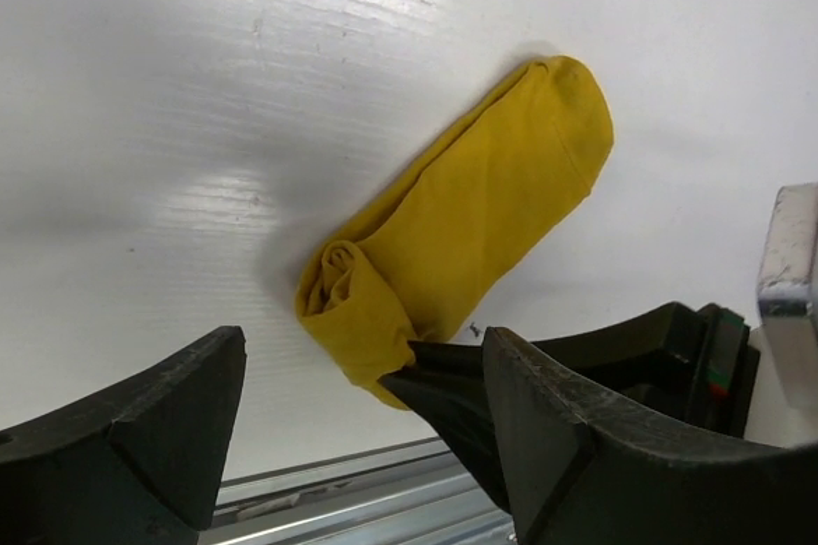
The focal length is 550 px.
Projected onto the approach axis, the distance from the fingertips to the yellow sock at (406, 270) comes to 7.0 cm.
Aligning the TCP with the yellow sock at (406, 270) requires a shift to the right.
